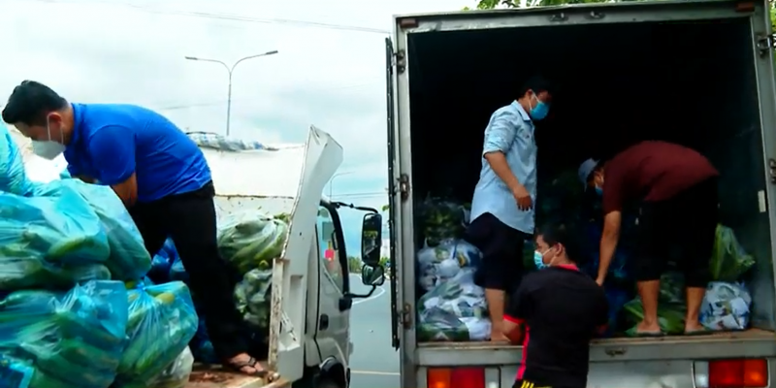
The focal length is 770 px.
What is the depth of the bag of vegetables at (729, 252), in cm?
415.2
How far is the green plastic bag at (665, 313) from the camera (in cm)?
410.9
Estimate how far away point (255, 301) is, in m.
3.998
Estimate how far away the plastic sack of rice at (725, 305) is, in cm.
404.7
